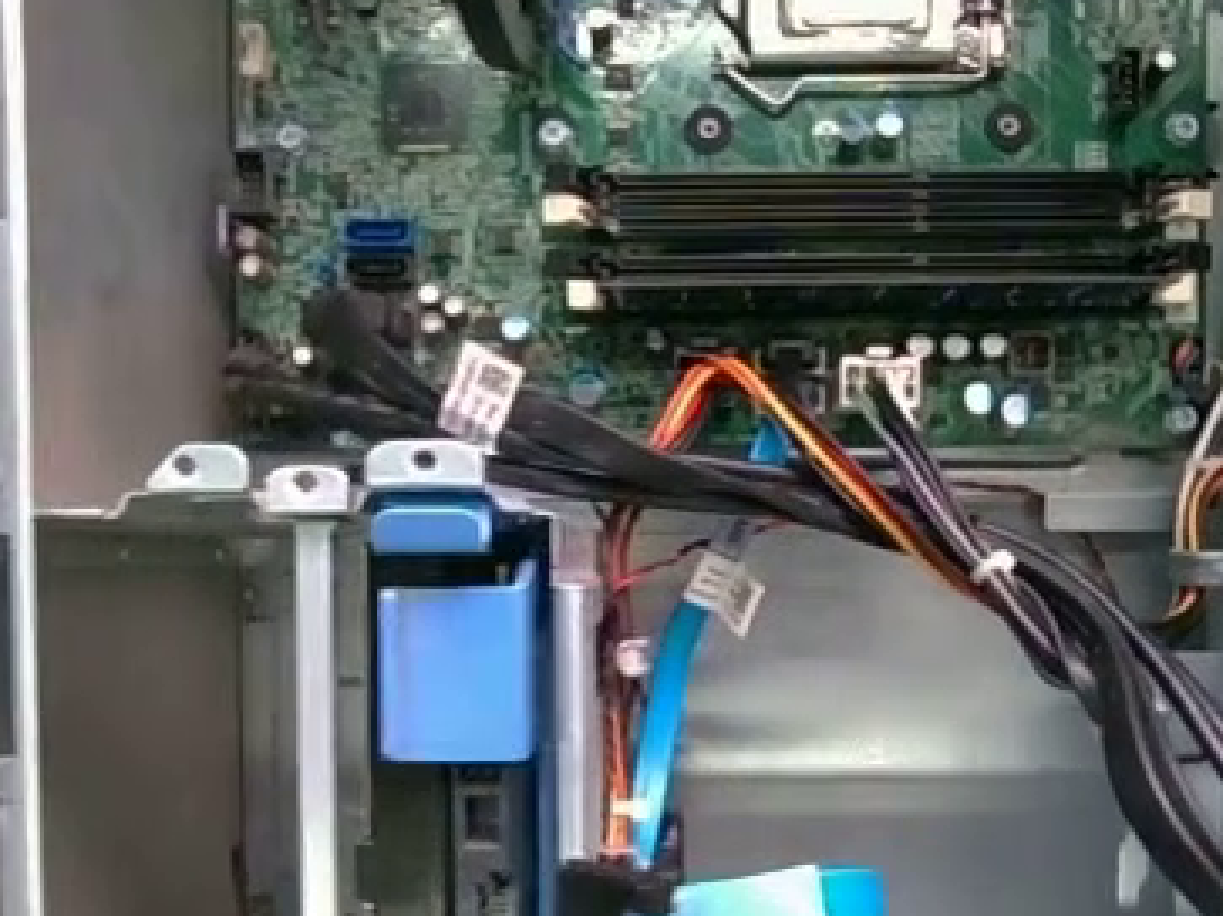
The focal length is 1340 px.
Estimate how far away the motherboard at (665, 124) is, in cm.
33.7
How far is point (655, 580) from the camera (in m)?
0.308
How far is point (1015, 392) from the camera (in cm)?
33.5
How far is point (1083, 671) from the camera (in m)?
0.277
